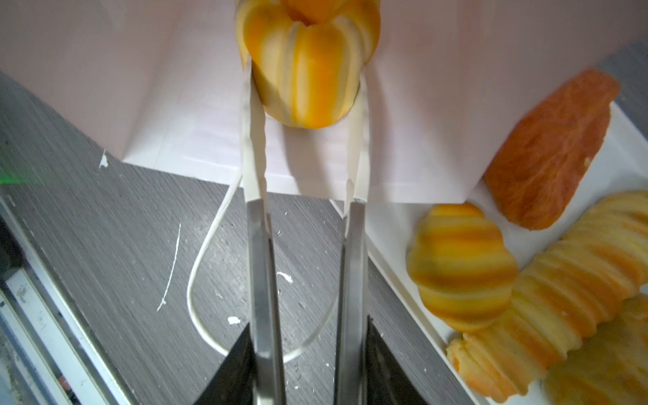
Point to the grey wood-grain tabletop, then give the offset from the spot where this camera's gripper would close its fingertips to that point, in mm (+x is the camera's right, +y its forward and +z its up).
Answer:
(105, 228), offset (-197, 126, 29)

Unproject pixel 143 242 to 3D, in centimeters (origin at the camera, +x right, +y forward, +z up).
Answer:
(-15.8, 21.7, -3.4)

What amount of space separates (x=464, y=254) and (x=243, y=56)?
0.176 metres

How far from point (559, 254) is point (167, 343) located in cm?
33.5

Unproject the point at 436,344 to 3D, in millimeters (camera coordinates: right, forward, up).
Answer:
(103, 185, -107)

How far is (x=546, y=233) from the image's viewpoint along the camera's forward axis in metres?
0.190

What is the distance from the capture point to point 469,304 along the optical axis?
15.0cm

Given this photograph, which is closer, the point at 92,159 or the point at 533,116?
the point at 533,116

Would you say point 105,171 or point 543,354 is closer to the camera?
point 543,354

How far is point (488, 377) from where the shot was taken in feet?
0.541

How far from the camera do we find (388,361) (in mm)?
69

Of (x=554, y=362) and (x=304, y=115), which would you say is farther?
(x=554, y=362)

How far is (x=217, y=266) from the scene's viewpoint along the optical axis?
0.210 m

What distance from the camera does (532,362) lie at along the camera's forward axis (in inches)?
6.29

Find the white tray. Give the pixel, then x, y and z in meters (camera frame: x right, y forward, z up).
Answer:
[389, 228], at (0.069, 0.198, -0.020)

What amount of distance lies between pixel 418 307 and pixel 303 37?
203 mm

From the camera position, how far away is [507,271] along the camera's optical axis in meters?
0.146

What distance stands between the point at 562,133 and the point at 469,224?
0.079 metres

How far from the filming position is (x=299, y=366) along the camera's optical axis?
0.202 m
